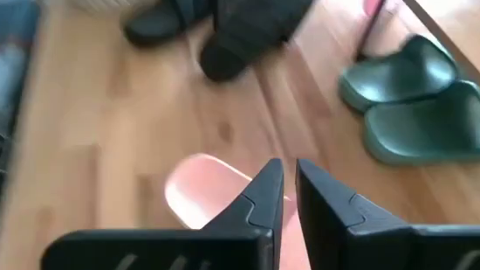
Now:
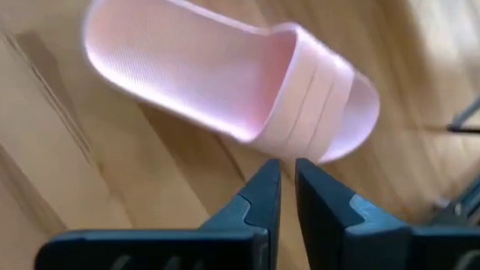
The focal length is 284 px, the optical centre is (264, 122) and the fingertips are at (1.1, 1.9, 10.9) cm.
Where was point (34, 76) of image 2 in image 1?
[136, 201]
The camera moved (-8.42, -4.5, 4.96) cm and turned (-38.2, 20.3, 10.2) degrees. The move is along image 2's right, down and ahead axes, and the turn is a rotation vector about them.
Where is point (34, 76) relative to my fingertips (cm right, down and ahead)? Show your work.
Same point in image 1: (136, 201)
Lens distortion: small
Without the rotation = (136, 201) rotated by (38.2, -20.3, -10.2) degrees = (-18, 38)
Parallax in x = -18 - 34 = -52 px
Pixels from centre = -18 - 264 = -282 px
Depth = (focal length * move right - pixels from centre * move ahead) / parallax = (284 * (-8.42) - (-282) * 4.96) / (-52) = (-2391.28 - (-1398.72)) / (-52) = -992.56 / (-52) = 19.1 cm
Right of the camera ~ -15.7 cm
Down from the camera ~ -3.1 cm
Offset = (right, down, depth) - fingertips = (-15.7, -3.1, 19.1) - (1.1, 1.9, 10.9) = (-16.8, -5.0, 8.2) cm
If I closed now, would that point be between the fingertips? no
